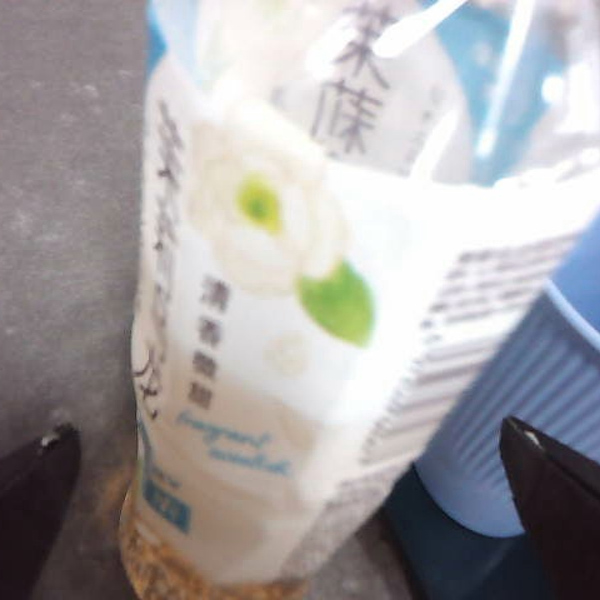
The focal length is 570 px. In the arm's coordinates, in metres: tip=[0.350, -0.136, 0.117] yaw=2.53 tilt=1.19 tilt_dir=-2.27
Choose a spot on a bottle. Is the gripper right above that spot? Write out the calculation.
Bottle: at (295, 313)
Where the gripper would land: (242, 595)
Error right in the picture ~ -0.011 m, after correcting for the viewing angle (in raw pixels, the point is right of the landing spot)
Error up in the picture ~ -0.021 m, after correcting for the viewing angle (in raw pixels, the point is above the landing spot)
Picture right, in the arm's axes = (cos(yaw), sin(yaw)) = (cos(2.53), sin(2.53)) = (-0.819, 0.574)
Picture up, in the arm's axes = (-sin(yaw), cos(yaw)) = (-0.574, -0.819)
Move = error right * picture right + error up * picture up = -0.011 * (-0.819, 0.574) + (-0.021) * (-0.574, -0.819) = (0.021, 0.011) m
New position = tip + move = (0.350, -0.136) + (0.021, 0.011) = (0.371, -0.125) m
Distance to move = sqrt(0.021**2 + 0.011**2) = 0.024 m
Lined up (within 0.02 m)? 0.024 >= 0.02, so no
